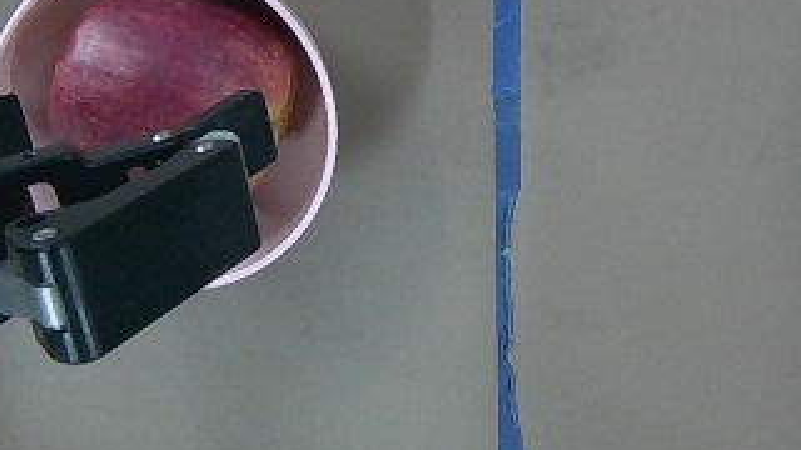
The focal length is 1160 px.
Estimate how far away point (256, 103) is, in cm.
32.2
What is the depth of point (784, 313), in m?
0.456
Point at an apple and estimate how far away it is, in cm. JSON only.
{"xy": [161, 48], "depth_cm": 37.9}
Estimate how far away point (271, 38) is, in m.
0.393
